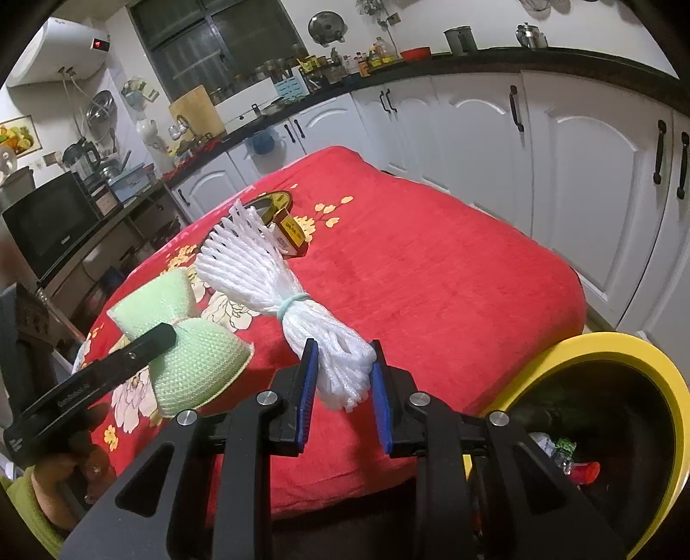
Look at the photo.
closest to lens, the spot at x=386, y=477 or the spot at x=416, y=129 - The spot at x=386, y=477.
closest to lens, the spot at x=461, y=162 or the spot at x=317, y=122 - The spot at x=461, y=162.
closest to lens, the spot at x=525, y=199 or the spot at x=308, y=153 - The spot at x=525, y=199.
the spot at x=252, y=422 / the spot at x=308, y=153 distance - 163 centimeters.
the spot at x=252, y=422 camera range - 6 centimeters.
the spot at x=416, y=129 to the spot at x=386, y=477 dist - 119 centimeters.
